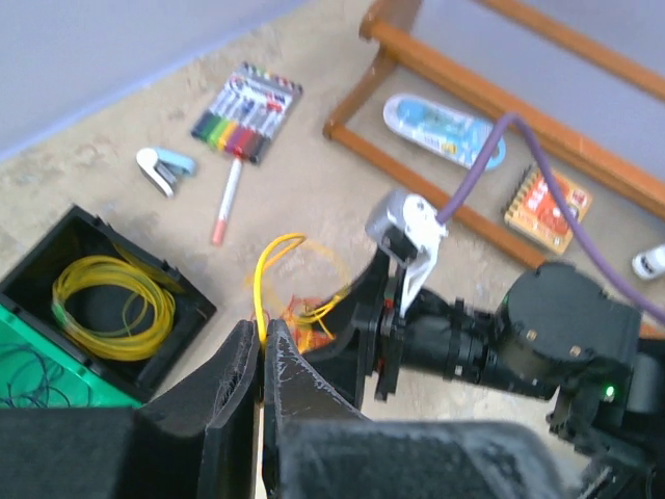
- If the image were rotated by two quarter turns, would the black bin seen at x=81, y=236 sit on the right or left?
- right
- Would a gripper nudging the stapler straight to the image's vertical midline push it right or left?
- right
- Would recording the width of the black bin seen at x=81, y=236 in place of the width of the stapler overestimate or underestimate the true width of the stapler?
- overestimate
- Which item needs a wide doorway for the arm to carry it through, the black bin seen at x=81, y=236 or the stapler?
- the black bin
